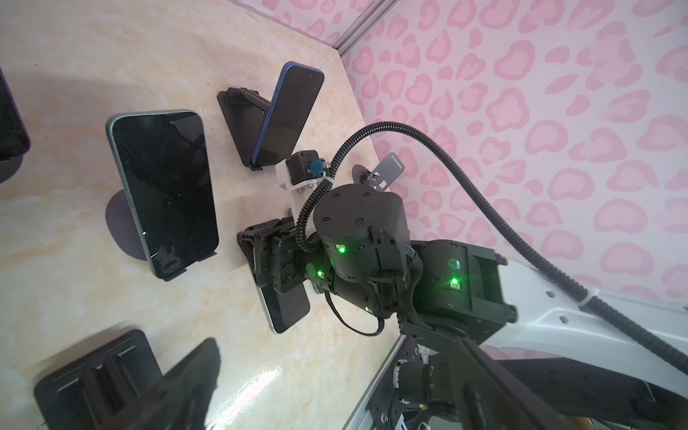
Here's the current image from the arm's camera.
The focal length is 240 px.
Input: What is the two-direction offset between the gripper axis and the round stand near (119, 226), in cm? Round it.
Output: 22 cm left / 3 cm down.
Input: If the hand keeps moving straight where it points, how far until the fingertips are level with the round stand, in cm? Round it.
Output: ~16 cm.
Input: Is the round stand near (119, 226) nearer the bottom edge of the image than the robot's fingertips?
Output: No.
